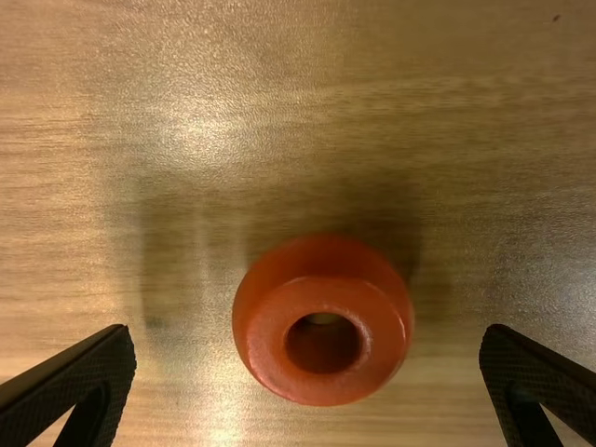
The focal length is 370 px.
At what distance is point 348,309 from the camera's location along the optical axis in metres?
0.077

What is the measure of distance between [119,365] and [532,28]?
0.364 ft

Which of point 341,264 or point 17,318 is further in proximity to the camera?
point 17,318

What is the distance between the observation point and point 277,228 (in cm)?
9.2

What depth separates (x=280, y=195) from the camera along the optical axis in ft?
0.290

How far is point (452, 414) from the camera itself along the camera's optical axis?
0.381 feet

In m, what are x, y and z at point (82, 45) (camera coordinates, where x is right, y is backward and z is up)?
(-0.046, -0.076, 0.037)

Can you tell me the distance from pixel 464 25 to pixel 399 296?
5.8 centimetres

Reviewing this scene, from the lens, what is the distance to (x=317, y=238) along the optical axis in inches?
3.24

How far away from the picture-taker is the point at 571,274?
96 millimetres

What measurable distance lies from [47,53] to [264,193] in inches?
2.15

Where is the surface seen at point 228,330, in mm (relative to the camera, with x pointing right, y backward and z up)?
(-21, -104, -31)

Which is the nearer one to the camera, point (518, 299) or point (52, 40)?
point (52, 40)

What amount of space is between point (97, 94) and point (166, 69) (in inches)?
0.66

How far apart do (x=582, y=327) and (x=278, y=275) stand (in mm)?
91

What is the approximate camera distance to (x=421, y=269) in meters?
0.096

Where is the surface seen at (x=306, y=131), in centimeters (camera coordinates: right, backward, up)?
(0.1, -8.2, 2.0)

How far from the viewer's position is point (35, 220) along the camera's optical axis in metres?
0.091

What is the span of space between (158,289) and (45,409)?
42 millimetres

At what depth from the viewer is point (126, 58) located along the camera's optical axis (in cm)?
7.7
